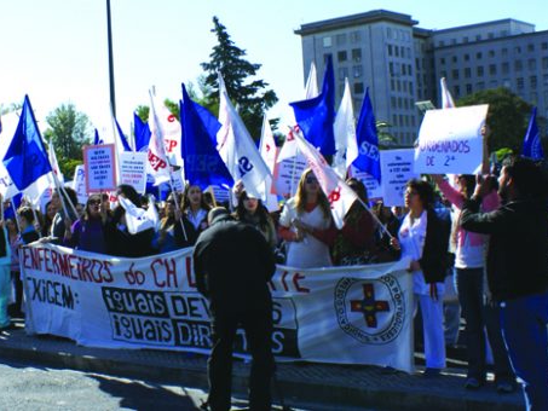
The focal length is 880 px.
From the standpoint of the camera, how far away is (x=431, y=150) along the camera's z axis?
7.33m

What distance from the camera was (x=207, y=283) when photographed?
7236 mm

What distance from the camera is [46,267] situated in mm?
11340

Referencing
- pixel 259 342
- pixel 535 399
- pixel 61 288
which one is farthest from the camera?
pixel 61 288

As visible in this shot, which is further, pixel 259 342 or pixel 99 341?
pixel 99 341

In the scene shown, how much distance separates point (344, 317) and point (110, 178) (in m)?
5.74

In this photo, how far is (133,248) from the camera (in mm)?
10622

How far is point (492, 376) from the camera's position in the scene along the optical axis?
320 inches

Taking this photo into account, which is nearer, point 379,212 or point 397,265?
point 397,265

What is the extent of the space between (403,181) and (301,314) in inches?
140

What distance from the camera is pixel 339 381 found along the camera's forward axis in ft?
25.7

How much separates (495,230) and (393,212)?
20.5 ft

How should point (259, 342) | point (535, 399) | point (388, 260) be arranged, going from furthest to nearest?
point (388, 260), point (259, 342), point (535, 399)

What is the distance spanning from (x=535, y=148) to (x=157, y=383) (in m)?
7.09

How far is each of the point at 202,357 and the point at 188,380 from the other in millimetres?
809

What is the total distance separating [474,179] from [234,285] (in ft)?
7.27

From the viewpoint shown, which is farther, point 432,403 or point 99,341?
point 99,341

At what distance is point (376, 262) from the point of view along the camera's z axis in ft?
28.2

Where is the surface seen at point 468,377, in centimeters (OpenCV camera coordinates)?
(163, 145, 744)

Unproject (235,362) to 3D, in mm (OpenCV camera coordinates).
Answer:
(-406, 1641, 9218)

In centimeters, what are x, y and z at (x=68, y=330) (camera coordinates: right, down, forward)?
(-259, 158, 1103)

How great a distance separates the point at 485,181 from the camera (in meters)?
6.72

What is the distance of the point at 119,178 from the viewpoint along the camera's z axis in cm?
1239
